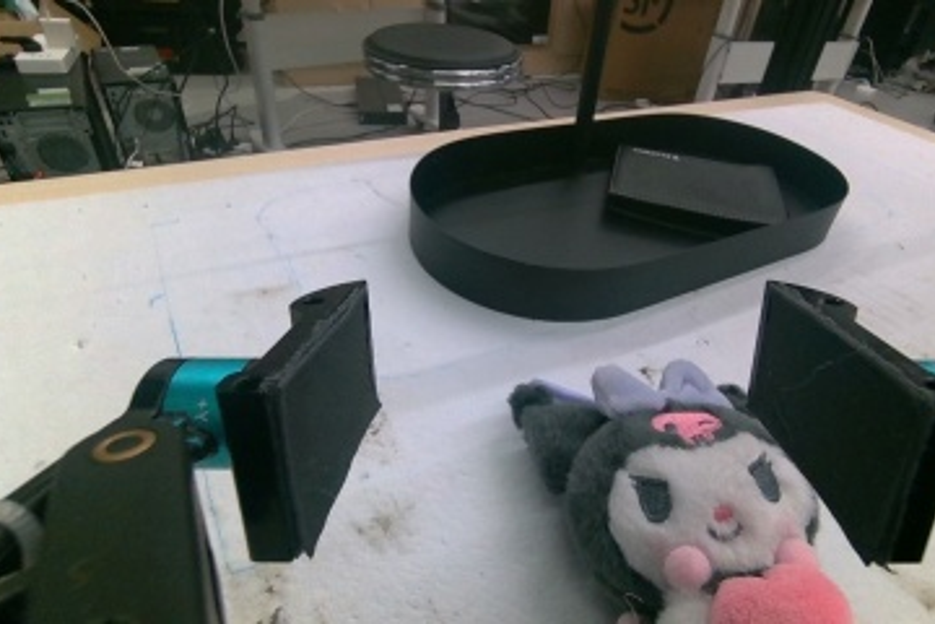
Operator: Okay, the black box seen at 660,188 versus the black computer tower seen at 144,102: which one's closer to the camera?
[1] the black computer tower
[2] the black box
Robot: 2
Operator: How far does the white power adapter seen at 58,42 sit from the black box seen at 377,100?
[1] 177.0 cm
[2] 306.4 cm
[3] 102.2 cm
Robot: 3
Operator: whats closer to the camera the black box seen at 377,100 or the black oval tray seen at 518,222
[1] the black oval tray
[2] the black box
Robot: 1
